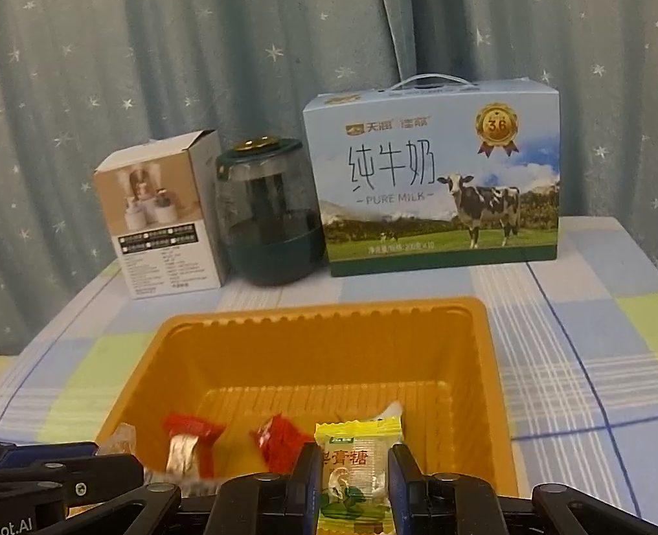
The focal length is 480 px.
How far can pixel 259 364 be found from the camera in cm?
40.4

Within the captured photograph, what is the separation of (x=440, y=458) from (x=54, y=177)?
2.770 feet

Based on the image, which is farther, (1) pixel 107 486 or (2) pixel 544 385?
(2) pixel 544 385

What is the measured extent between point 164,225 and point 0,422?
305mm

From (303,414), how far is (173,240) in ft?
1.008

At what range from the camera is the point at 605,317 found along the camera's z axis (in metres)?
0.420

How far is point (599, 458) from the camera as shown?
0.285 m

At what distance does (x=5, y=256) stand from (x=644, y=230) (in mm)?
1290

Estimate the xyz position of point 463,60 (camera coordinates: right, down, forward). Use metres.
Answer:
(0.186, -0.303, 0.634)

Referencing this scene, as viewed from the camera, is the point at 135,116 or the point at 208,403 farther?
the point at 135,116

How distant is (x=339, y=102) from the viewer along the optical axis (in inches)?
19.95

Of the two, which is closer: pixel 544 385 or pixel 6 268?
pixel 544 385

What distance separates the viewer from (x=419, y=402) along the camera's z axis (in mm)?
363

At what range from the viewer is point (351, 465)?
13.0 centimetres

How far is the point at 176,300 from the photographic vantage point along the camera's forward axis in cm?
59.4

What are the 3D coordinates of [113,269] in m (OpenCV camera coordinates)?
(-0.352, -0.006, 0.737)

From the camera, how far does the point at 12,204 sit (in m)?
0.821
